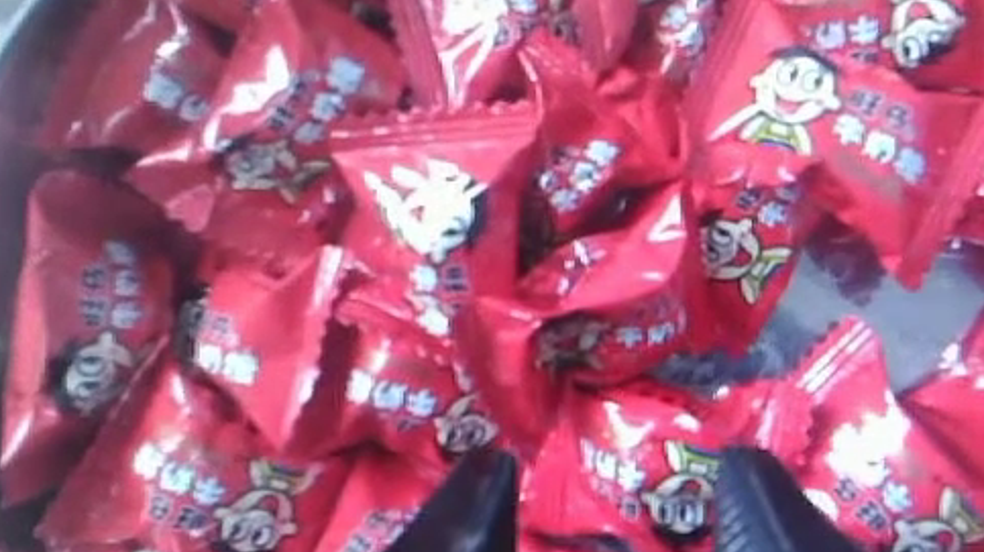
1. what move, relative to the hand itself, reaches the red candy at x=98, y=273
7.5cm left, 1.7cm up, 3.6cm forward.
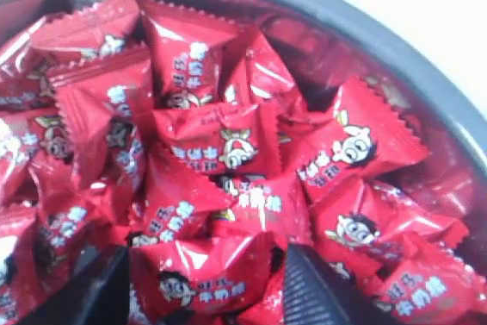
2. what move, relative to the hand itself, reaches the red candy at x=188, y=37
0.6cm left, 6.2cm up, 2.5cm forward.
